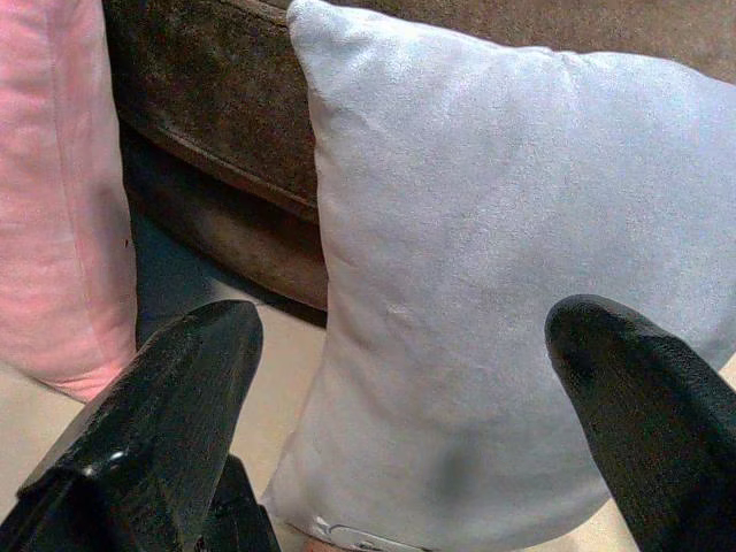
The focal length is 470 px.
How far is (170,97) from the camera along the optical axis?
0.310 m

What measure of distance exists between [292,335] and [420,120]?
0.389 metres

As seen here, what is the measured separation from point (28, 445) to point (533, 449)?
41.8 centimetres

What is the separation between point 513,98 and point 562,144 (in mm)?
22

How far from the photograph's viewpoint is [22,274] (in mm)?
310

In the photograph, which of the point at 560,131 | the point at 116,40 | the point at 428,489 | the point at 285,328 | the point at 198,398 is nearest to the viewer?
the point at 198,398

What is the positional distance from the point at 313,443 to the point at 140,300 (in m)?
0.314

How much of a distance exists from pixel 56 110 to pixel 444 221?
235 millimetres

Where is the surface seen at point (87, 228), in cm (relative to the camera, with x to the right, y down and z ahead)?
(-19.9, -3.4, 32.8)

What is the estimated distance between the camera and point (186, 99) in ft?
0.998

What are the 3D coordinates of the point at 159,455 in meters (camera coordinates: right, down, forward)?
(-0.028, 0.023, 0.061)

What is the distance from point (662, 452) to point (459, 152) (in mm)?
109

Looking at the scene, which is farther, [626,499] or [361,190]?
[361,190]

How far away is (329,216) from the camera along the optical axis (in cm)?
19.0

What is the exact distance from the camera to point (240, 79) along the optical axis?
27.3cm

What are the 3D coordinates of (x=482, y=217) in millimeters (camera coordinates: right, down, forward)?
(36, -20, 158)

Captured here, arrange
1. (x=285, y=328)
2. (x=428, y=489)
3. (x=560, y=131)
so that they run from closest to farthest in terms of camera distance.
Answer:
(x=560, y=131) < (x=428, y=489) < (x=285, y=328)

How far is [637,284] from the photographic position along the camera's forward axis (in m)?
0.159

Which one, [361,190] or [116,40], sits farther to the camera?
[116,40]

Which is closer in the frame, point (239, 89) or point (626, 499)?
point (626, 499)

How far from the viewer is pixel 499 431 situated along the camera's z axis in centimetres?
19.5

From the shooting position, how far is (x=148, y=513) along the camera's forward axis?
0.200ft

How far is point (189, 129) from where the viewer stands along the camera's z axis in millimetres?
327
